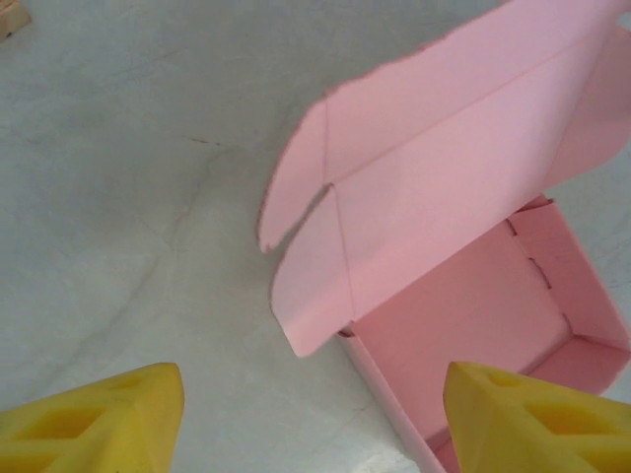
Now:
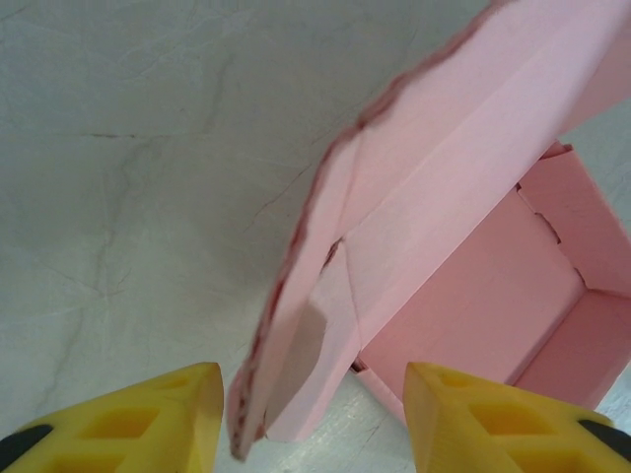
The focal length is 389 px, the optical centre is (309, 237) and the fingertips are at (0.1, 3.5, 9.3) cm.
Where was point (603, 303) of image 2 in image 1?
[588, 348]
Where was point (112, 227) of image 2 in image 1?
[191, 203]
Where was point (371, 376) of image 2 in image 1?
[362, 350]
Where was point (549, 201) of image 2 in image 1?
[538, 247]
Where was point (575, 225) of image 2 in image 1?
[560, 271]
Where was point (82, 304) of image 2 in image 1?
[158, 254]
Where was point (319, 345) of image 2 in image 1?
[310, 265]
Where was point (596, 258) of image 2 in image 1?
[579, 304]
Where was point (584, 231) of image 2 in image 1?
[567, 276]
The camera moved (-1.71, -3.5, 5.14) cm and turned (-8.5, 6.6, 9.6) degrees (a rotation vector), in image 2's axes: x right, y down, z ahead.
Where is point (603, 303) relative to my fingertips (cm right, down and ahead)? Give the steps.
Match in image 1: (588, 348)
Lens distortion: small
Without the rotation = (588, 348) rotated by (8.5, -6.6, -9.6) degrees = (529, 243)
Shift in x = 529 - 603 = -74 px
Pixels from centre = 529 - 309 = 220 px
Depth = (focal length · move right - pixels from centre · move ahead) / shift = (389 · (-1.71) - 220 · 5.14) / (-74) = (-665.19 - 1130.8) / (-74) = -1795.99 / (-74) = 24.3 cm
Right of the camera ≈ 18.7 cm
Down from the camera ≈ 4.1 cm
From the fingertips = (right, down, depth) - fingertips = (18.7, 4.1, 24.3) - (0.1, 3.5, 9.3) = (18.6, 0.6, 15.0) cm
Between the fingers? no
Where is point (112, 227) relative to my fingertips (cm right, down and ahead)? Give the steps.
Match in image 1: (191, 203)
Lens distortion: small
Without the rotation = (191, 203) rotated by (8.5, -6.6, -9.6) degrees = (128, 167)
Shift in y = 167 - 227 = -60 px
Pixels from centre = 167 - 237 = -70 px
Depth = (focal length · move down - pixels from centre · move ahead) / shift = (389 · (-3.5) - (-70) · 5.14) / (-60) = (-1361.5 - (-359.8)) / (-60) = -1001.7 / (-60) = 16.7 cm
Right of the camera = (x - centre x) · depth / focal length = (112 - 309) · 16.7 / 389 = -8.5 cm
Down from the camera = (y - centre y) · depth / focal length = (227 - 237) · 16.7 / 389 = -0.4 cm
From the fingertips = (right, down, depth) - fingertips = (-8.5, -0.4, 16.7) - (0.1, 3.5, 9.3) = (-8.6, -3.9, 7.4) cm
Between the fingers? no
